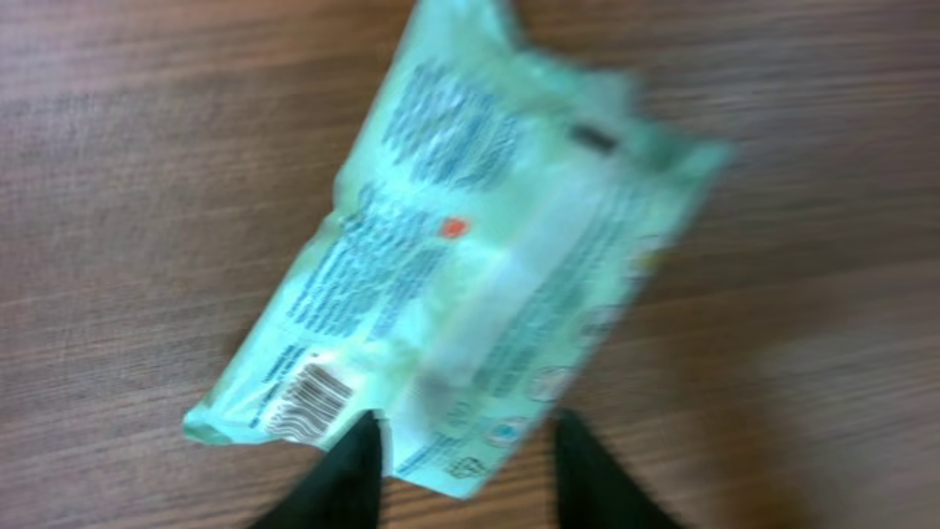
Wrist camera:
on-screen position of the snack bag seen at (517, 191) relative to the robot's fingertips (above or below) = Above.
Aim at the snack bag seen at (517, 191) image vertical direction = Up.
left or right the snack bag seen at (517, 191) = Right.
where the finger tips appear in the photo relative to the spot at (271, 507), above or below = Above.
